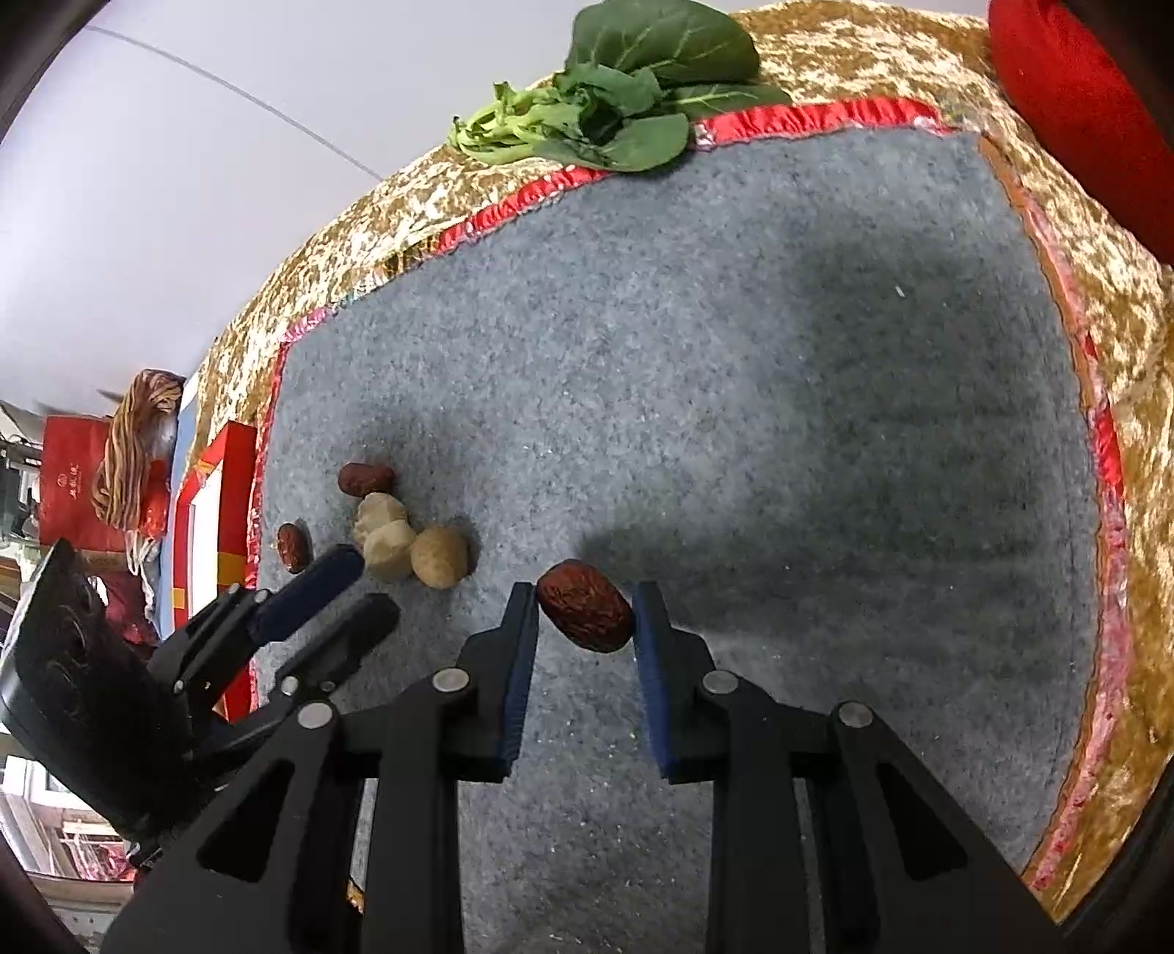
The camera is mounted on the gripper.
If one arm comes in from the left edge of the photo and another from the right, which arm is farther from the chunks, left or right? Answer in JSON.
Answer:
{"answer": "right"}
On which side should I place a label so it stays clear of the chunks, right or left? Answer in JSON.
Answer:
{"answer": "right"}
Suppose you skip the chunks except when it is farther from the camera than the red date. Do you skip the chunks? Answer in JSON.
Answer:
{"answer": "no"}
